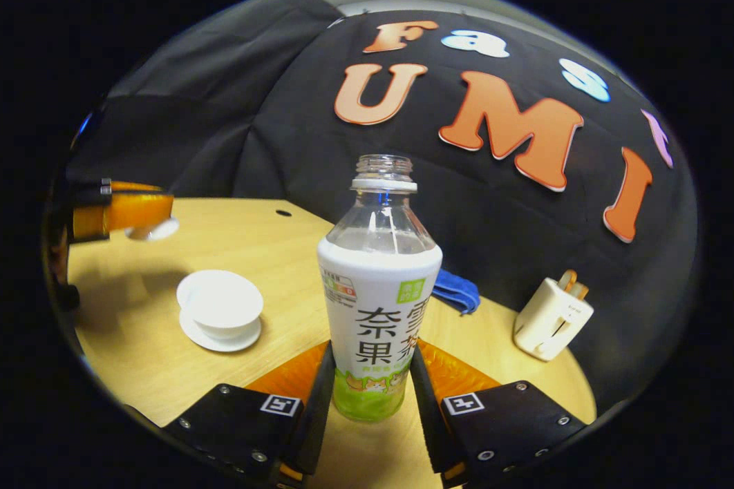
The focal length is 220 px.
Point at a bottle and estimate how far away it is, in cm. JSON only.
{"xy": [378, 249], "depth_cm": 8.2}
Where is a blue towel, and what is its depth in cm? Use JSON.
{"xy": [455, 289], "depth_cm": 43.6}
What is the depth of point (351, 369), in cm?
10.4
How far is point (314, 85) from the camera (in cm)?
57.6
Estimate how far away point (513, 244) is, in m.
0.449
